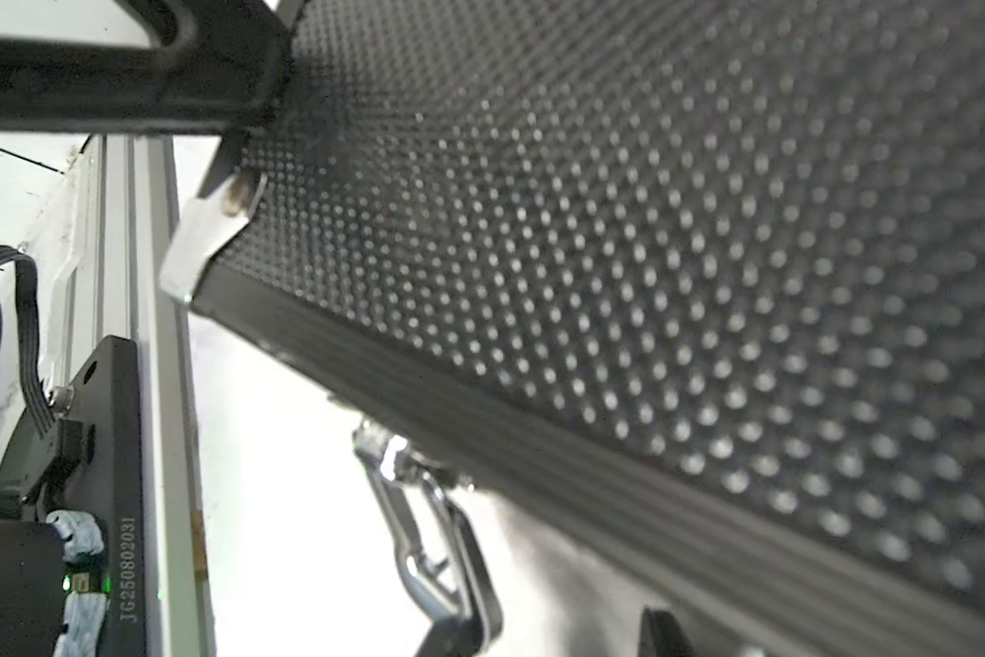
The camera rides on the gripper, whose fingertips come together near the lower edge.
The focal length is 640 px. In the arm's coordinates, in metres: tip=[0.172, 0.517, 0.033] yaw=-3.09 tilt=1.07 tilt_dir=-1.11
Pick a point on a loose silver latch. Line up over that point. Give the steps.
Loose silver latch: at (422, 553)
Where the gripper would land: (615, 654)
Offset right in the picture ≈ -0.024 m
Offset up in the picture ≈ 0.014 m
Picture right, in the arm's axes = (cos(yaw), sin(yaw)) = (cos(-3.09), sin(-3.09)) = (-0.999, -0.052)
Picture up, in the arm's axes = (-sin(yaw), cos(yaw)) = (0.052, -0.999)
Move = offset right × picture right + offset up × picture up = -0.024 × (-0.999, -0.052) + 0.014 × (0.052, -0.999) = (0.025, -0.013) m
New position = tip + move = (0.172, 0.517) + (0.025, -0.013) = (0.197, 0.504) m
Length of the move = √(0.025² + (-0.013)²) = 0.028 m
Lined up already (within 0.02 m)? 0.028 ≥ 0.02, so no
